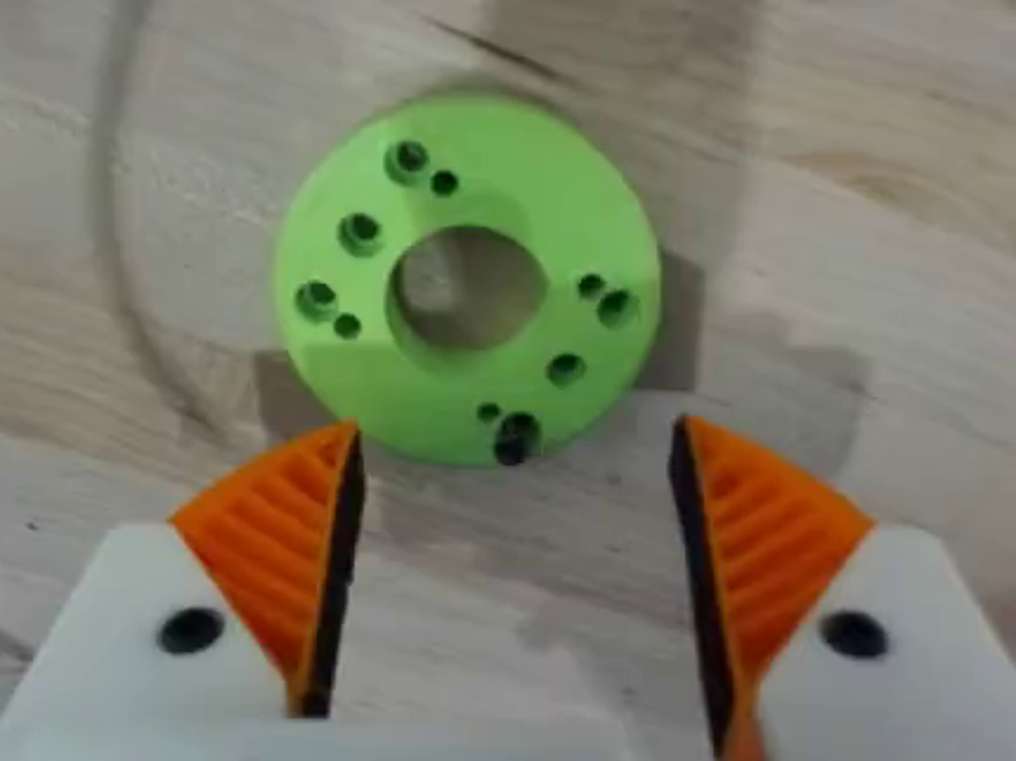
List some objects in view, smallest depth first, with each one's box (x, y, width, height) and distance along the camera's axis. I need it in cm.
green round disc: [274, 95, 388, 371]; 18.5 cm
black screw: [494, 414, 47, 52]; 21.6 cm

